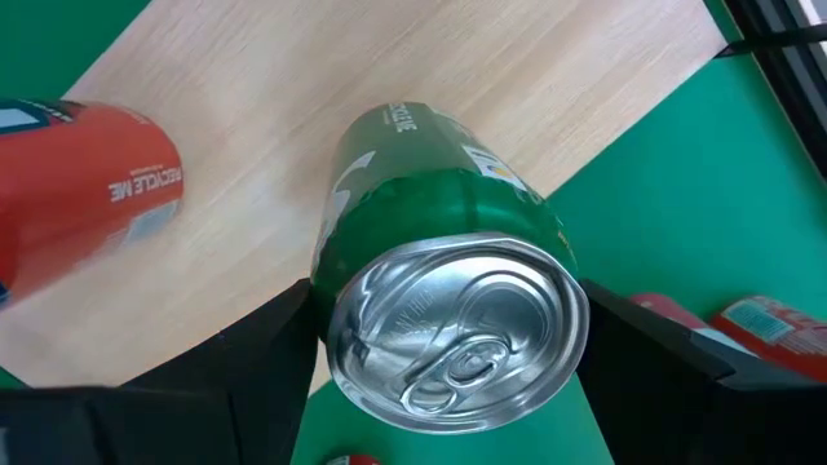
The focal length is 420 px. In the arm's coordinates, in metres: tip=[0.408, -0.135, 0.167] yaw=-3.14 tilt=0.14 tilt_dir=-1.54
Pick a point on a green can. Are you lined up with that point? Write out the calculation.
Green can: pixel (446, 323)
Where the gripper would land: (451, 303)
Gap right in the image ~ -0.003 m
Gap up in the image ~ 0.005 m, after correcting for the viewing angle (in raw pixels, the point is below the landing spot)
Image right, in the arm's axes = (cos(yaw), sin(yaw)) = (cos(-3.14), sin(-3.14)) = (-1.000, -0.002)
Image up, in the arm's axes = (-sin(yaw), cos(yaw)) = (0.002, -1.000)
Move = gap right * image right + gap up * image up = -0.003 * (-1.000, -0.002) + 0.005 * (0.002, -1.000) = (0.003, -0.005) m
New position = tip + move = (0.408, -0.135) + (0.003, -0.005) = (0.411, -0.140) m
Length of the move = sqrt(0.003**2 + (-0.005)**2) = 0.006 m
Lined up (within 0.02 m)? 0.006 < 0.02, so yes
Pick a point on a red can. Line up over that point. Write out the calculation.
Red can: pixel (78, 181)
Where the gripper would land: (451, 303)
Gap right in the image ~ -0.116 m
Gap up in the image ~ 0.028 m
Image right, in the arm's axes = (cos(yaw), sin(yaw)) = (cos(-3.14), sin(-3.14)) = (-1.000, -0.002)
Image up, in the arm's axes = (-sin(yaw), cos(yaw)) = (0.002, -1.000)
Move = gap right * image right + gap up * image up = -0.116 * (-1.000, -0.002) + 0.028 * (0.002, -1.000) = (0.116, -0.028) m
New position = tip + move = (0.408, -0.135) + (0.116, -0.028) = (0.524, -0.163) m
Length of the move = sqrt(0.116**2 + (-0.028)**2) = 0.119 m
Lined up before moving (within 0.02 m)? 0.119 >= 0.02, so no
